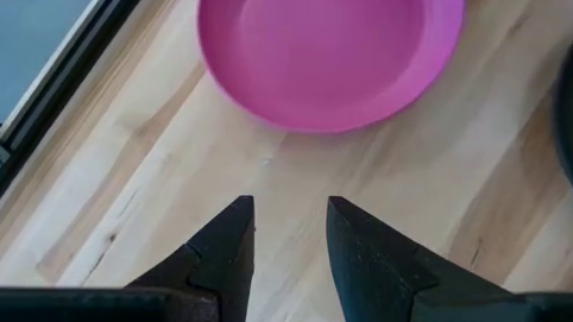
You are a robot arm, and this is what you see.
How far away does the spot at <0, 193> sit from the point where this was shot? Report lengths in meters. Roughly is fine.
Maybe 0.32 m.

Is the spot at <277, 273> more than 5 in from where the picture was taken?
yes

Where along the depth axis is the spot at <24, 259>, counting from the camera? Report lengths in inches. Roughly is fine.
The camera is 13 in from the spot at <24, 259>.

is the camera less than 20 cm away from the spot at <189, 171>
no

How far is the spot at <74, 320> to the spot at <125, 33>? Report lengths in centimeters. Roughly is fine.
approx 35 cm

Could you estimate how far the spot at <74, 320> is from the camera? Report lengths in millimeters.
Maybe 35 mm.

